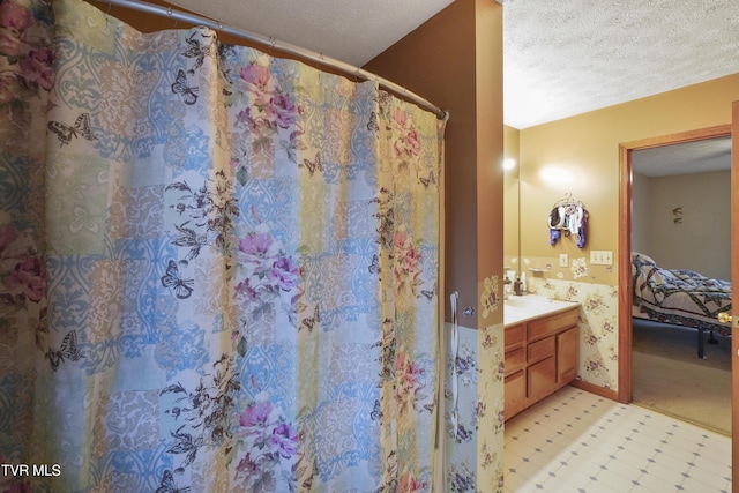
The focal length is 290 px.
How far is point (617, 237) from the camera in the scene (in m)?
2.38

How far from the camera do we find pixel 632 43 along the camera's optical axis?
5.32 feet

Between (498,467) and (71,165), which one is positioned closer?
(71,165)

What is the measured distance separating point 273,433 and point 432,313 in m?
0.72

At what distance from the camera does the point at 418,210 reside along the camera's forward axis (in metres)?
1.23

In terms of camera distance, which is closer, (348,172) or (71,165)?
(71,165)

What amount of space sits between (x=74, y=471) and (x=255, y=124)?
90 centimetres

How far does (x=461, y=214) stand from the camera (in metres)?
1.27

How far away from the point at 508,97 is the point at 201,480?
9.06ft

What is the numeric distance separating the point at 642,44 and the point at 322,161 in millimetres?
1982

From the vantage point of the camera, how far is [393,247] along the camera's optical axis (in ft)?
3.63

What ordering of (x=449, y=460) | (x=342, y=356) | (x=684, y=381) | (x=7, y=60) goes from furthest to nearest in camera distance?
(x=684, y=381)
(x=449, y=460)
(x=342, y=356)
(x=7, y=60)

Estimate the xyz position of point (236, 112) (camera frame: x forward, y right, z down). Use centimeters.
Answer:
(82, -37, -38)

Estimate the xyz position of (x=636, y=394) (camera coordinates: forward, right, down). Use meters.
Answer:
(2.48, 2.26, 1.25)

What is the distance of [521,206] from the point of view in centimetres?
300

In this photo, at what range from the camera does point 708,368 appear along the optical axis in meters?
2.93

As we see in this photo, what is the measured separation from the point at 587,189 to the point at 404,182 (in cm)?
224

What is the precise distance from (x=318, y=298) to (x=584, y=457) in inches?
79.0

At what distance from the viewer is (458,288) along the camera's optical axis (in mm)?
1276

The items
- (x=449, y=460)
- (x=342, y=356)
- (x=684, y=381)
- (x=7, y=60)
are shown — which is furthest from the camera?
(x=684, y=381)

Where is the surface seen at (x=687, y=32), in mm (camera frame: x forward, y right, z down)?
(1538, 1666, -1119)

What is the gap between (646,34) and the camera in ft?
5.06
